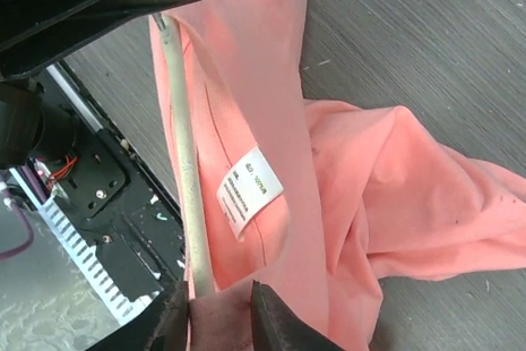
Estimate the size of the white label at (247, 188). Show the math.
Real size: about 2.7 cm
Edges: (225, 213), (269, 166)
Size in pixels = sqrt((269 - 225)^2 + (213 - 166)^2) = 64 px
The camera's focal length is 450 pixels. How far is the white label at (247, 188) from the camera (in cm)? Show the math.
Distance from the camera = focal length * real size / size in pixels = 450 * 2.7 / 64 = 19.0 cm
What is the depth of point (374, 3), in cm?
40.1
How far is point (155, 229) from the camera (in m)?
0.48
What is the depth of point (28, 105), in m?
0.39
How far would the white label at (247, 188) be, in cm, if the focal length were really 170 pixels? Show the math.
Distance from the camera = focal length * real size / size in pixels = 170 * 2.7 / 64 = 7.2 cm
